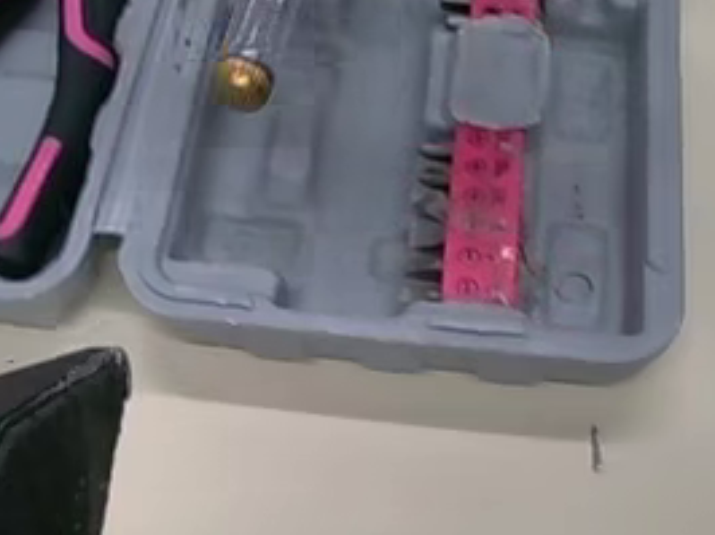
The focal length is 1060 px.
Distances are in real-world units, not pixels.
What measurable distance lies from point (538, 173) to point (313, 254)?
57 mm

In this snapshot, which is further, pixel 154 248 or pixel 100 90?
pixel 100 90

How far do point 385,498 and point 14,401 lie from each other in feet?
0.500

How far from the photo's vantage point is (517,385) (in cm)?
23.3

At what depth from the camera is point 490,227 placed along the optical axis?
231mm

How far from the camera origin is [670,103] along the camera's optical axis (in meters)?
0.241

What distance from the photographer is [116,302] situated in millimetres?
248

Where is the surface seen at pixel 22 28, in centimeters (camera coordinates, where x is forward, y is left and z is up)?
(28.4, 8.8, 6.3)

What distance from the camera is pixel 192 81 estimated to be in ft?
0.816

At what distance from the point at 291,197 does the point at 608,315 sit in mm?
78

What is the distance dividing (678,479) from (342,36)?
138 mm

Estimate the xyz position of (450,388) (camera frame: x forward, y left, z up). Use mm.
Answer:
(234, -21, -27)

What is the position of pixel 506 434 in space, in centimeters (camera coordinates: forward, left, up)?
(22.9, -3.3, -3.6)

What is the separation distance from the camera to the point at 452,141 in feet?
0.816

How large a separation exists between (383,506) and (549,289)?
0.202 feet

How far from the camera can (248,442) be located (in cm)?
23.1

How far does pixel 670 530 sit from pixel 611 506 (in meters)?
0.013

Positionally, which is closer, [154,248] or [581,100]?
[154,248]

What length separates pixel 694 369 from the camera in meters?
0.234

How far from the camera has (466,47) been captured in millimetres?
254

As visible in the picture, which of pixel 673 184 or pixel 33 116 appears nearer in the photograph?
pixel 673 184
